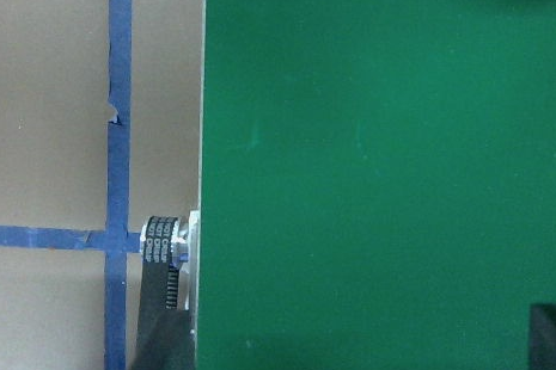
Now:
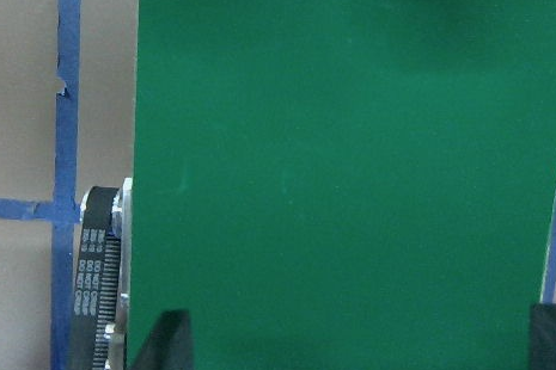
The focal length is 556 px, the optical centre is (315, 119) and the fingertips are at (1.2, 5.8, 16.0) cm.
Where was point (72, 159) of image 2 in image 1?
[124, 187]
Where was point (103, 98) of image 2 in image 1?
[155, 125]
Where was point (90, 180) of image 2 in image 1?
[143, 209]
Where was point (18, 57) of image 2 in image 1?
[69, 86]
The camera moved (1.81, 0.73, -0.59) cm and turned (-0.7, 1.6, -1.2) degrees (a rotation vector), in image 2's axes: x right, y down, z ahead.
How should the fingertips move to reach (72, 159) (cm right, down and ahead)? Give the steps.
In image 1: (124, 187)
Lens distortion: small
Without the rotation = (124, 187) rotated by (0.7, -1.6, 1.2) degrees = (105, 177)
Disparity in x = 105 - 72 = 33 px
Pixels from centre = 105 - 315 = -210 px
Depth = (focal length * move right - pixels from centre * move ahead) / disparity = (556 * 1.81 - (-210) * (-0.59)) / 33 = (1006.36 - 123.9) / 33 = 882.46 / 33 = 26.7 cm
Right of the camera = (x - centre x) * depth / focal length = (72 - 315) * 26.7 / 556 = -11.7 cm
Down from the camera = (y - centre y) * depth / focal length = (159 - 119) * 26.7 / 556 = 1.9 cm
Offset = (right, down, depth) - fingertips = (-11.7, 1.9, 26.7) - (1.2, 5.8, 16.0) = (-12.9, -3.9, 10.7) cm
Would the fingertips close on that exact spot? no
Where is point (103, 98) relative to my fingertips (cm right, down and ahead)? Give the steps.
In image 1: (155, 125)
Lens distortion: small
Without the rotation = (155, 125) rotated by (0.7, -1.6, 1.2) degrees = (138, 115)
Disparity in x = 138 - 103 = 35 px
Pixels from centre = 138 - 315 = -177 px
Depth = (focal length * move right - pixels from centre * move ahead) / disparity = (556 * 1.81 - (-177) * (-0.59)) / 35 = (1006.36 - 104.43) / 35 = 901.93 / 35 = 25.8 cm
Right of the camera = (x - centre x) * depth / focal length = (103 - 315) * 25.8 / 556 = -9.8 cm
Down from the camera = (y - centre y) * depth / focal length = (98 - 119) * 25.8 / 556 = -1.0 cm
Offset = (right, down, depth) - fingertips = (-9.8, -1.0, 25.8) - (1.2, 5.8, 16.0) = (-11.0, -6.8, 9.8) cm
Would the fingertips close on that exact spot? no
